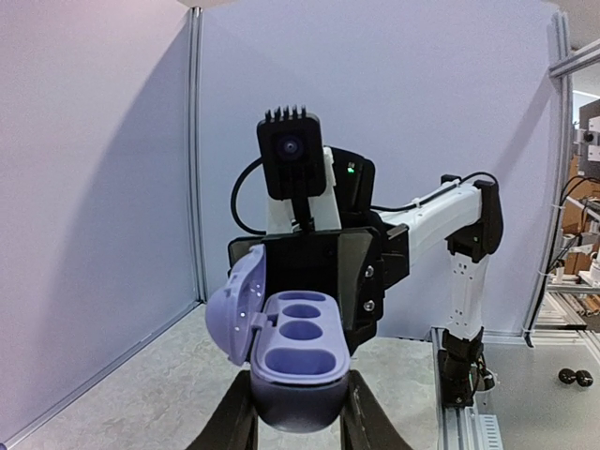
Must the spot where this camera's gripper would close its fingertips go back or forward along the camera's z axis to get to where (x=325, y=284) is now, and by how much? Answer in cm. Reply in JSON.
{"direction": "forward", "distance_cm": 10.6}

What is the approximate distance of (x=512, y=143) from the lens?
2.153ft

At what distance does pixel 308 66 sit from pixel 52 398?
1.004 meters

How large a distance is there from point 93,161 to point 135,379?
0.488 meters

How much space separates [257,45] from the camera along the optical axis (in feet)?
2.632

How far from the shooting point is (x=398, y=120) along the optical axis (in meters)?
0.738

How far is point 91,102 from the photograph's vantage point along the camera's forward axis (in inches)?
21.75

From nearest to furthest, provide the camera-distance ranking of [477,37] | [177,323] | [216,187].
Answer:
1. [477,37]
2. [177,323]
3. [216,187]

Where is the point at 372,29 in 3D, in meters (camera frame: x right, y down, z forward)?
(0.192, -0.487, 0.701)

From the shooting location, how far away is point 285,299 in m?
0.115

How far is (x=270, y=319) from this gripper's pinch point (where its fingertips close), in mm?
24

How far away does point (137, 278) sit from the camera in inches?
29.26

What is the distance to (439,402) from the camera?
540 mm

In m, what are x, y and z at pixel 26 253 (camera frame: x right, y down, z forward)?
(-0.501, 0.061, 0.441)

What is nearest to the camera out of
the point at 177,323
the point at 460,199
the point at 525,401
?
the point at 460,199

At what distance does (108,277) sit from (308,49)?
2.496ft

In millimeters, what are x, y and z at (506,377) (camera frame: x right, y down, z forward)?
(491, 368, 576)

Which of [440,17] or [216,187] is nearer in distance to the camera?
[440,17]

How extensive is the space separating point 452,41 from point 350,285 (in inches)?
30.51

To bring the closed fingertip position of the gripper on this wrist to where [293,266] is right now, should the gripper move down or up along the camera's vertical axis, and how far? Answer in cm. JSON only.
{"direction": "up", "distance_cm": 2.4}

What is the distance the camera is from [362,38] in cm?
71.6

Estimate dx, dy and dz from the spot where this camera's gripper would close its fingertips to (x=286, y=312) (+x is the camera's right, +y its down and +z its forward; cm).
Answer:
(-0.4, -2.1, 1.3)

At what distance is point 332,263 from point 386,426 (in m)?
0.134

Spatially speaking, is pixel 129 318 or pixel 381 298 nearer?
pixel 381 298

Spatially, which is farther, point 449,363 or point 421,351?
point 421,351

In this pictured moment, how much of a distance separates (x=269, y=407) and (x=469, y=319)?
0.563m

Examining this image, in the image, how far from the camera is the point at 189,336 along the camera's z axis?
78.4 centimetres
